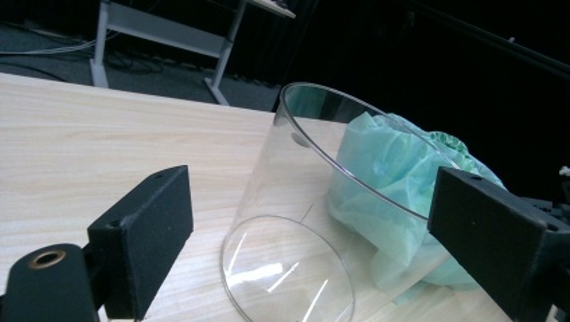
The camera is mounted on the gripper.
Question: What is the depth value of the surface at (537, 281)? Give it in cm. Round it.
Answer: 6 centimeters

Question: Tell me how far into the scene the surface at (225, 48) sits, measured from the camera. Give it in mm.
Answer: 2045 millimeters

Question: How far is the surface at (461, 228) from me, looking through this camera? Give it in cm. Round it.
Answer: 8 centimeters

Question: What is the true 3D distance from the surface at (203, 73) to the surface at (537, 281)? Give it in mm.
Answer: 2579 millimeters

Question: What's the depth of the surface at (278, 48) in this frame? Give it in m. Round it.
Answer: 2.62 meters

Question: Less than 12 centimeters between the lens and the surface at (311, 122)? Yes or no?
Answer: No

